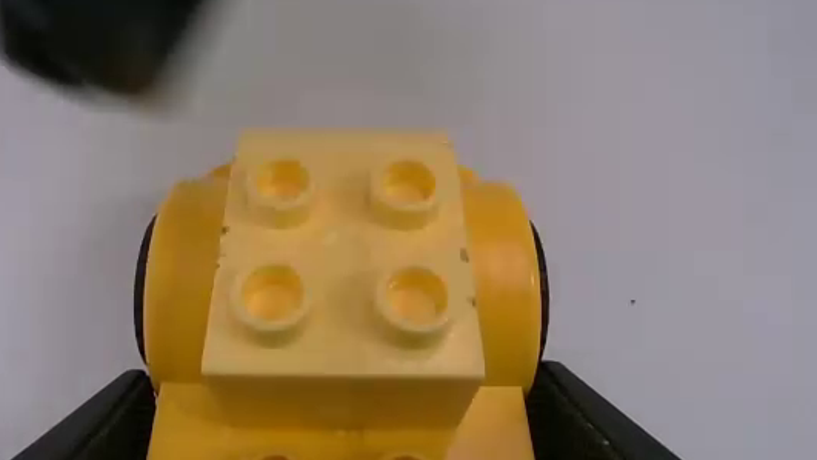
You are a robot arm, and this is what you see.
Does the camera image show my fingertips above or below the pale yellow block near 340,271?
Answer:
Below.
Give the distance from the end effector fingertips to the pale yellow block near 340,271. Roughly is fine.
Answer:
4 cm.
